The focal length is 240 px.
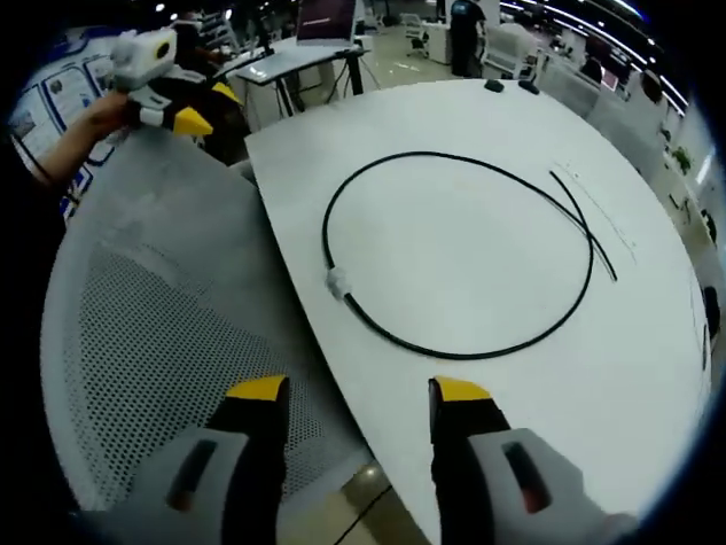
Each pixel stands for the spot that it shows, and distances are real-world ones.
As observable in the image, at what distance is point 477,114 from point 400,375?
58.0cm

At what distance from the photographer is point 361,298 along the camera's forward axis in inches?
10.33

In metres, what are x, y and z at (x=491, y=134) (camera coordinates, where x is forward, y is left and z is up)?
(0.397, -0.269, 0.290)

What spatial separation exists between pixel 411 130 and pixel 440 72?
10.826 feet

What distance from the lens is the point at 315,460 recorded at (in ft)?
0.476

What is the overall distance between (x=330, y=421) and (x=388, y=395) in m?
0.061

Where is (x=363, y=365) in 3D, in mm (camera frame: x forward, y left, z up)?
(229, 0, -92)

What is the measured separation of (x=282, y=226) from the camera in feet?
1.056

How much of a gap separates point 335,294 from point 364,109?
450 mm

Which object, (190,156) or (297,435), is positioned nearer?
(297,435)

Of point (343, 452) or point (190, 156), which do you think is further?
point (190, 156)

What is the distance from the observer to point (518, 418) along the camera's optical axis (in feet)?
0.596

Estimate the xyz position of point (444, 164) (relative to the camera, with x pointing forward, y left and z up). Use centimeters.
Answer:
(35.4, -13.3, 17.7)

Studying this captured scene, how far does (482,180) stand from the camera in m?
0.333

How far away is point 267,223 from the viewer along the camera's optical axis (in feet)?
1.164

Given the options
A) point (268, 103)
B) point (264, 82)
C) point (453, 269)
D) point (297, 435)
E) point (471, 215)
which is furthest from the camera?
point (268, 103)

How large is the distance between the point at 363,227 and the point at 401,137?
22.9 cm

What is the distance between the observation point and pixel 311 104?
1.881 metres

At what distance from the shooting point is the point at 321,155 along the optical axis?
1.283 feet

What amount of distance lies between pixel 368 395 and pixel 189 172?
0.353 m

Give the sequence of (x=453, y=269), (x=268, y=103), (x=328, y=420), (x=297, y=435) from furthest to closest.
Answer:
(x=268, y=103)
(x=453, y=269)
(x=328, y=420)
(x=297, y=435)

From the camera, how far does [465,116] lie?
1.430 feet

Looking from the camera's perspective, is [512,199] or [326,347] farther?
[512,199]
